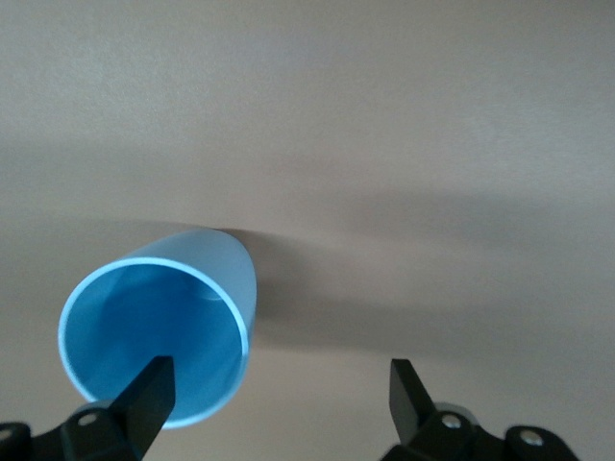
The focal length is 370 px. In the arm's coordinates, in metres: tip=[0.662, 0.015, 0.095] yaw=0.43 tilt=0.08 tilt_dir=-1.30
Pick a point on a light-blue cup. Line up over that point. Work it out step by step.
Light-blue cup: pixel (178, 298)
Going straight down, the gripper lands at: (294, 290)
Error right in the image ≈ -0.076 m
Error up in the image ≈ 0.002 m
Image right, in the arm's axes = (cos(yaw), sin(yaw)) = (cos(0.43), sin(0.43)) = (0.909, 0.417)
Image up, in the arm's axes = (-sin(yaw), cos(yaw)) = (-0.417, 0.909)
Move = error right · image right + error up · image up = -0.076 · (0.909, 0.417) + 0.002 · (-0.417, 0.909) = (-0.070, -0.030) m
New position = tip + move = (0.662, 0.015) + (-0.070, -0.030) = (0.592, -0.015) m
Length of the move = √((-0.070)² + (-0.030)²) = 0.076 m
Already lined up (within 0.02 m)? 0.076 ≥ 0.02, so no
